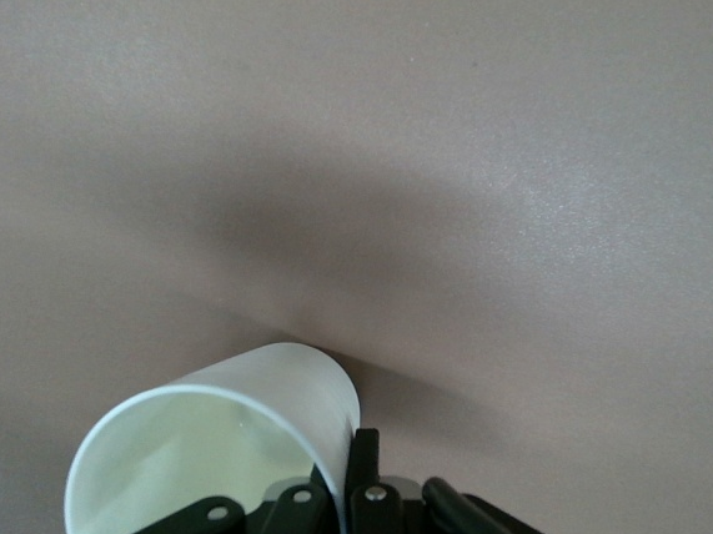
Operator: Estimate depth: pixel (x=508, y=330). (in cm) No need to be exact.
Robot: about 18 cm
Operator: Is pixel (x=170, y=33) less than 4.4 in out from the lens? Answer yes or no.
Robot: no
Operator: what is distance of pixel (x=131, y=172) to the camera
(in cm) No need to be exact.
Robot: about 19 cm
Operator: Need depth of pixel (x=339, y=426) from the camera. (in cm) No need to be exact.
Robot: about 15 cm
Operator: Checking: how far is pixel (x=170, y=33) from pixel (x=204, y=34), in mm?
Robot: about 13 mm
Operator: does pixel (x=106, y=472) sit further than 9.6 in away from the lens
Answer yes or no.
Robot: no
